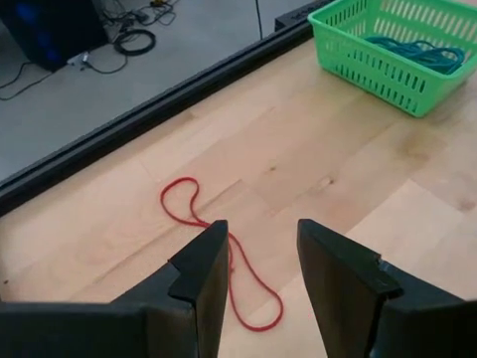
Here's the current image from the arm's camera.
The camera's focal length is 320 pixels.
Projected onto the approach axis, the distance from the fingertips to the green basket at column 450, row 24 comes to twenty-five centimetres.
In the photo, the green basket is found to the right of the gripper.
From the hand camera's perspective, the green basket is offset from the gripper centerline by nine centimetres up.
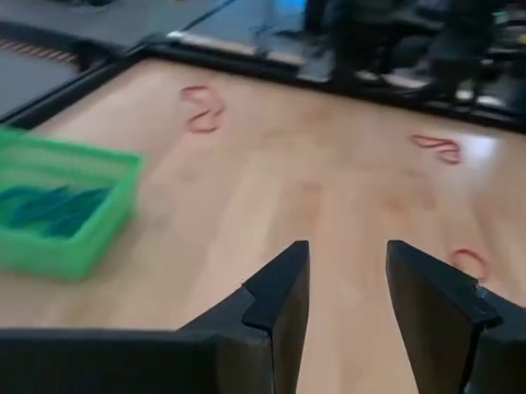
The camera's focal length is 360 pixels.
Projected onto the approach axis, the distance from the fingertips to the green basket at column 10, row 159 comes to twenty-two centimetres.
In the photo, the green basket is found to the left of the gripper.
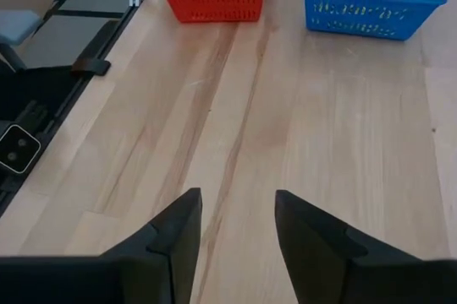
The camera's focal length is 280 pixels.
Projected onto the approach axis, the distance from the fingertips to the red basket at column 197, row 13 comes to thirty-five centimetres.
In the photo, the blue basket at column 388, row 19 is found to the right of the gripper.
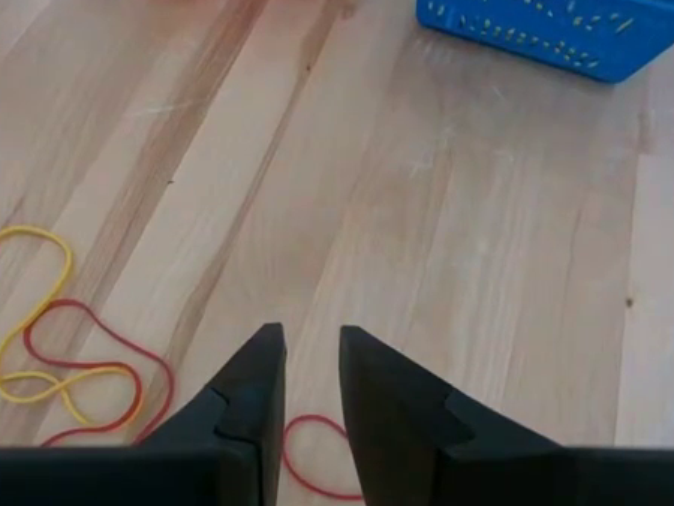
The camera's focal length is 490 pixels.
Projected onto the approach axis, the distance from the fingertips to the blue basket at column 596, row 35 comes to nineteen centimetres.
In the photo, the blue basket is found to the right of the gripper.
